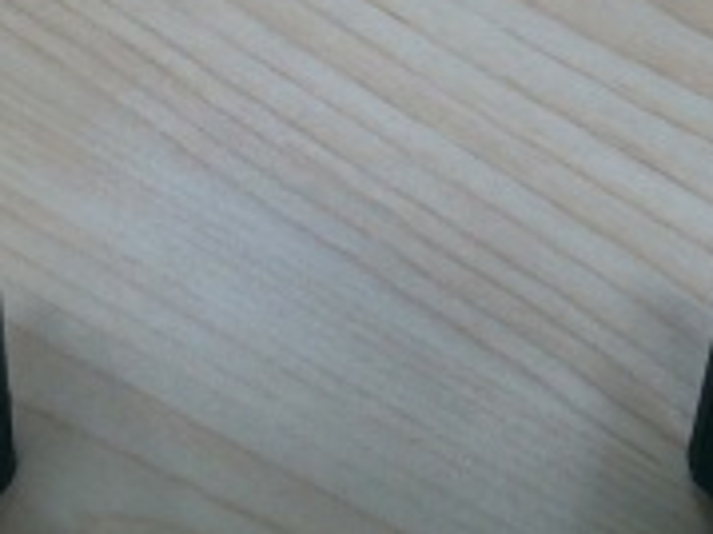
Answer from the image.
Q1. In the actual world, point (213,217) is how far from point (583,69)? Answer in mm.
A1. Roughly 60 millimetres in a straight line.

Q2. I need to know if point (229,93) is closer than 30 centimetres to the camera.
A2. Yep

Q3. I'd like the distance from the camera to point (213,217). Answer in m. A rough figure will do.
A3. I'd say 0.12 metres.

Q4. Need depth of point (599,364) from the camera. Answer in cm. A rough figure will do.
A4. About 11 centimetres.

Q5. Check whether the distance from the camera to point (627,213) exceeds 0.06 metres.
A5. Yep

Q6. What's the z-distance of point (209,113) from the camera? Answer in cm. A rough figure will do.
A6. Estimated at 12 centimetres.

